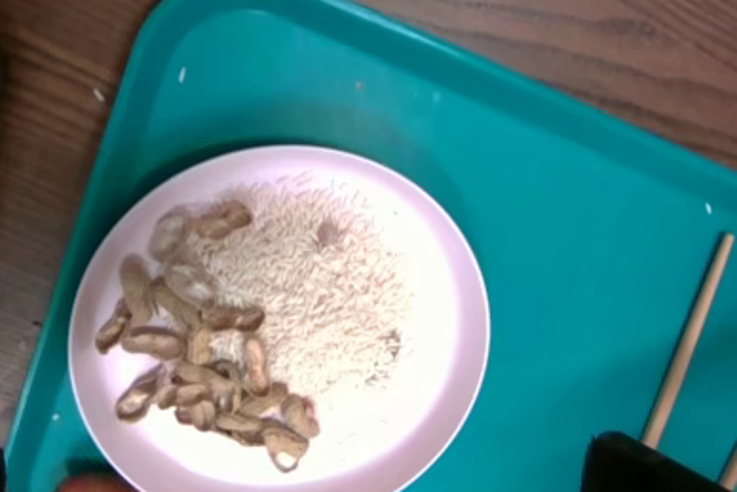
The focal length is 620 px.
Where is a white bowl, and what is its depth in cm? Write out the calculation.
Location: (209, 479)
Edges: (71, 339), (489, 339)
Apparent size = 489 − 71 = 418 px
True size ≈ 18.5 cm
Depth = focal length × true size ÷ apparent size = 620 × 18.5 ÷ 418 = 27.4 cm
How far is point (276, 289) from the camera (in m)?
0.271
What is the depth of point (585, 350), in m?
0.316
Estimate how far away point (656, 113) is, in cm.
28.9
